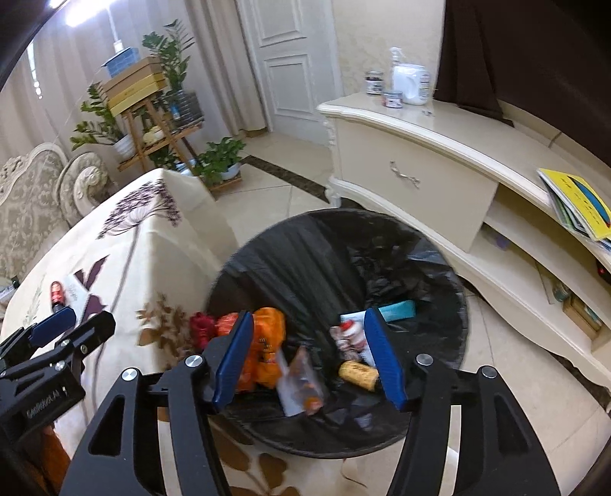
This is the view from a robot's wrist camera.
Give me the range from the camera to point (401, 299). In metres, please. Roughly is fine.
0.28

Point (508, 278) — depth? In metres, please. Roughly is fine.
0.55

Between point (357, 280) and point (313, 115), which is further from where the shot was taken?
point (313, 115)

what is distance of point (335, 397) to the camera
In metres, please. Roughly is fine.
0.21

